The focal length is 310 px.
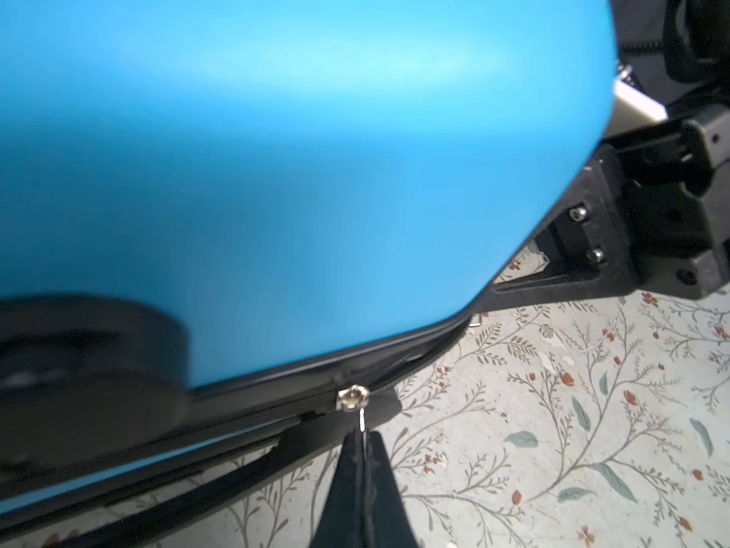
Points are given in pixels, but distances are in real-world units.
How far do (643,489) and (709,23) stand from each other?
0.854ft

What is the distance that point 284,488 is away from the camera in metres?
0.17

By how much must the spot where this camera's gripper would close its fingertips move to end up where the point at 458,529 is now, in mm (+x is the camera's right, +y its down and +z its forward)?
(55, 86, 82)

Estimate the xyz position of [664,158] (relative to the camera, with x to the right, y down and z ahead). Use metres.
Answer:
(0.123, -0.045, 0.128)

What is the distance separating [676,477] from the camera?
0.737 ft

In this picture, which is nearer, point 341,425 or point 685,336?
point 341,425

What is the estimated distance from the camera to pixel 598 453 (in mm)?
222

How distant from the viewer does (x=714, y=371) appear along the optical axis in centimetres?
29.8

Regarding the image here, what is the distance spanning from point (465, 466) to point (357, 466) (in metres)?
0.15

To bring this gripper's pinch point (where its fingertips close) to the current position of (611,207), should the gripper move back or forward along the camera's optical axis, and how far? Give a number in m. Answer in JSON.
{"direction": "forward", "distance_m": 0.049}

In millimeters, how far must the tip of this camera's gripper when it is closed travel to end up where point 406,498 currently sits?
114

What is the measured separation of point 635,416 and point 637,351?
2.75 inches

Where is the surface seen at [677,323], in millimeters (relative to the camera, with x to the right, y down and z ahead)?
(331, 49, 328)

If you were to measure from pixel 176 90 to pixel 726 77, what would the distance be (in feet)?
0.77

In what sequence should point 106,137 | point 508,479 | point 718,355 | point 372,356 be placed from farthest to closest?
1. point 718,355
2. point 508,479
3. point 372,356
4. point 106,137

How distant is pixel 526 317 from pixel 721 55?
194 mm

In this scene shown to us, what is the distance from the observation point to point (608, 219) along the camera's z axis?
0.471 feet

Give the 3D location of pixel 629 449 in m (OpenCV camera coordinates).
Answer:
(0.197, 0.122, 0.230)

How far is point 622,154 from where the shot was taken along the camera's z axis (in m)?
0.14

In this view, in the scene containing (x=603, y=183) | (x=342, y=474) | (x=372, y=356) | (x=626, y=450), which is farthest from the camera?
(x=626, y=450)

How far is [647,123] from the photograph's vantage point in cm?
13.5

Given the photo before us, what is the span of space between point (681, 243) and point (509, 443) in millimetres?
150

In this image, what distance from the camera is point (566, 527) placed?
0.19 meters

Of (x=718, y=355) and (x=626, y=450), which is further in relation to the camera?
(x=718, y=355)

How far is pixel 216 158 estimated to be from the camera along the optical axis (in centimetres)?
4.2

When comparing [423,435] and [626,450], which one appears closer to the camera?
[423,435]

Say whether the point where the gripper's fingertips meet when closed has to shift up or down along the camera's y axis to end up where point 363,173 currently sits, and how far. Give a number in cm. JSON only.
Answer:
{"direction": "up", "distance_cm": 6.6}
